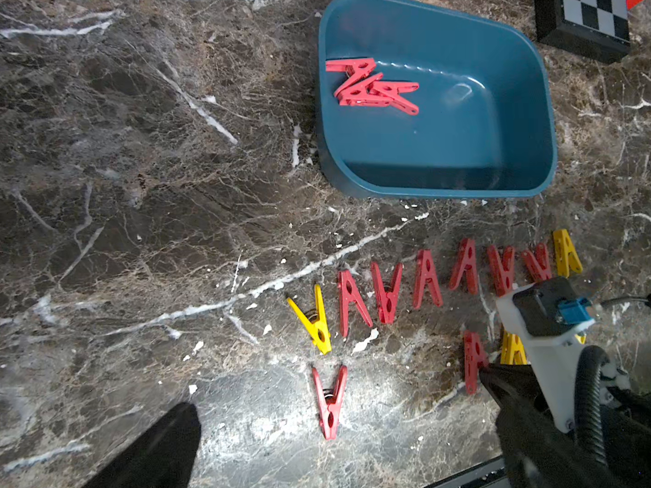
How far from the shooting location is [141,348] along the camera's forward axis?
24.7 cm

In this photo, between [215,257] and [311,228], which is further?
[311,228]

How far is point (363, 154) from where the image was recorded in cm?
30.9

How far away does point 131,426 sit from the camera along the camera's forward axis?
0.789 feet

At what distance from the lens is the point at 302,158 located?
0.295m

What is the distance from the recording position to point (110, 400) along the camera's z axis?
0.239 metres

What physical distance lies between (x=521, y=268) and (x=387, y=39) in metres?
0.281

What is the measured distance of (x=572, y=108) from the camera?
404mm

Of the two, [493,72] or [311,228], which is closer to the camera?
[311,228]

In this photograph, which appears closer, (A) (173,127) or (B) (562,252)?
(A) (173,127)

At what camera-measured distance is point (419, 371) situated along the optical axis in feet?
1.000

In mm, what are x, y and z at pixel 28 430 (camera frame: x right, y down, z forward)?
(-202, 120, 225)

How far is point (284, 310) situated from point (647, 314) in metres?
0.501

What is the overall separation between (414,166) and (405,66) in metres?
0.103

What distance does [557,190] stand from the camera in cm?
38.1

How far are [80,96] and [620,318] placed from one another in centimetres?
63.3

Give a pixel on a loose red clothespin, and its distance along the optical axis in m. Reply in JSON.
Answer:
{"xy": [332, 403], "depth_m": 0.269}

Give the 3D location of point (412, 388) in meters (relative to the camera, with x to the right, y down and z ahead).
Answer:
(0.086, 0.133, 0.301)
